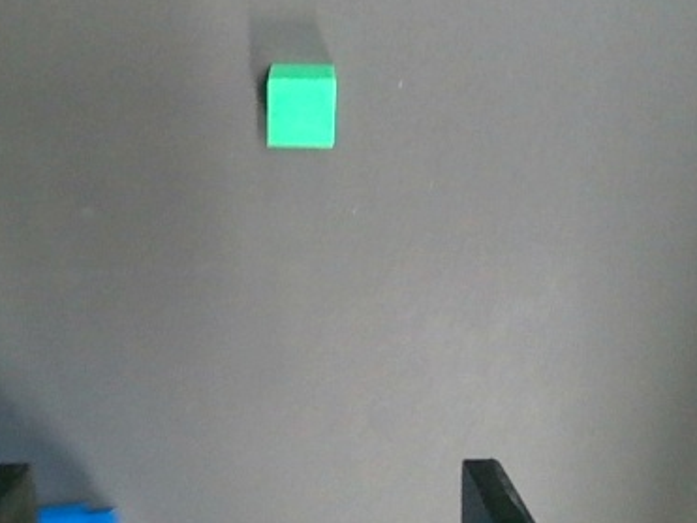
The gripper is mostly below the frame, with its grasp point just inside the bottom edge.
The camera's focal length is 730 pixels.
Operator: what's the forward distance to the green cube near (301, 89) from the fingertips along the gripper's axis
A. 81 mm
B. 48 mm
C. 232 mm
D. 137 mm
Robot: C.
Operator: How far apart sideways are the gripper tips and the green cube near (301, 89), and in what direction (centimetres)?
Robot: right 1.2 cm
